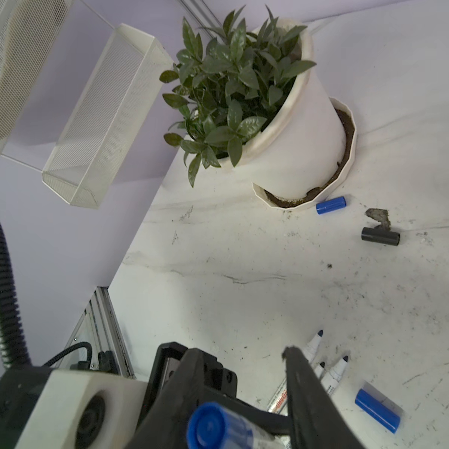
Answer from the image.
<question>Hey, can you tell me whether the white pot at (291, 158) is to the left of the gripper? Write 1 for yes and 0 for no.</question>
<answer>0</answer>
<question>In terms of the image's left and right, which way does the leafy green plant at (236, 78) go to reach the blue cap at (336, 203)?</question>
<answer>right</answer>
<question>Picture-wise, is the white pot at (291, 158) up or down from the leafy green plant at (236, 78)?</question>
<answer>down</answer>
<question>Down or up in the picture: which way must the leafy green plant at (236, 78) go to end up at the blue cap at (336, 203)?</question>
<answer>down</answer>
<question>Is it true that advancing the gripper 10 cm would make its fingertips overshoot the white pot at (291, 158)? Write 1 for yes and 0 for no.</question>
<answer>0</answer>
